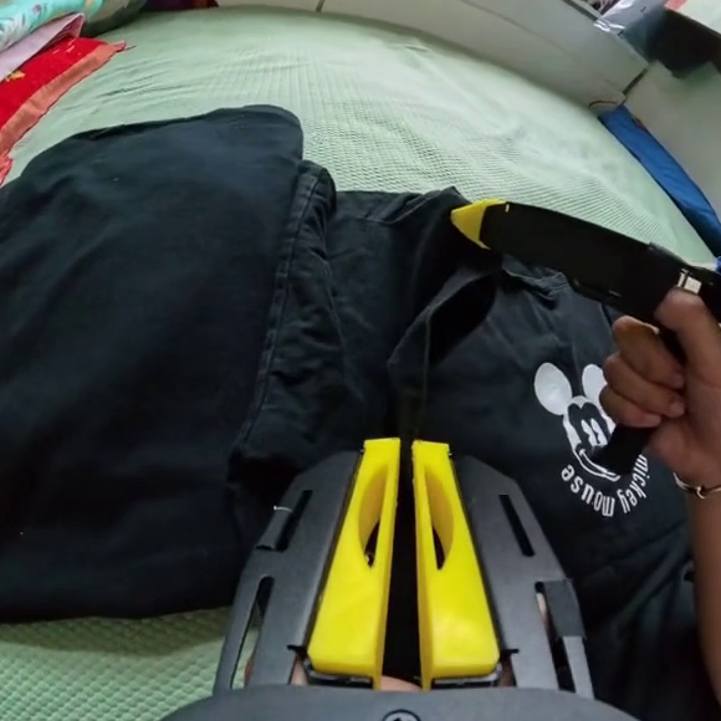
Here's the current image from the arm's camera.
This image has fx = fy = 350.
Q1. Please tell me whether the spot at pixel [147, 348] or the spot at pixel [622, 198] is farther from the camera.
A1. The spot at pixel [622, 198]

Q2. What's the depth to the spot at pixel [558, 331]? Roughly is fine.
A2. 40 cm

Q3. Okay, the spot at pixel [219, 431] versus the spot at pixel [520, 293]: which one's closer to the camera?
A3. The spot at pixel [219, 431]

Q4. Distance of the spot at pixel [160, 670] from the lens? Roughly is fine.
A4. 16 cm

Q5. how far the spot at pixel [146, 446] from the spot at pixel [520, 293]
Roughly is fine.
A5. 41 cm

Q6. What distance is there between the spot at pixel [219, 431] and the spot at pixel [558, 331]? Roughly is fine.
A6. 39 cm

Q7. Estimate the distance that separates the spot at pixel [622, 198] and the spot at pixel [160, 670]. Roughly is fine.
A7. 127 cm

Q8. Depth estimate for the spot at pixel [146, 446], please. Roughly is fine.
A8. 20 cm

